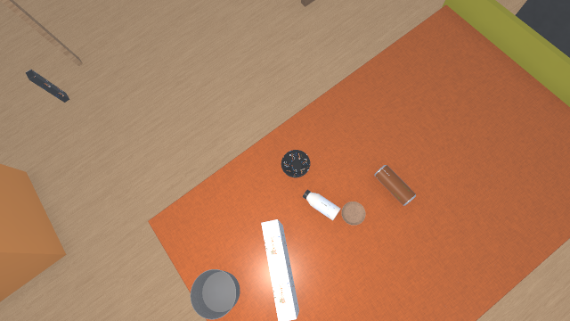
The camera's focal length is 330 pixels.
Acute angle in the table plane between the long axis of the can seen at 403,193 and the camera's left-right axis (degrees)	51 degrees
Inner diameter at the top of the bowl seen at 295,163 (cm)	9.2 cm
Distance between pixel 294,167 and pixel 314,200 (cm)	14.6 cm
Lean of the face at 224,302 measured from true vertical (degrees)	90 degrees
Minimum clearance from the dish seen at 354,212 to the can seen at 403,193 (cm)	9.4 cm
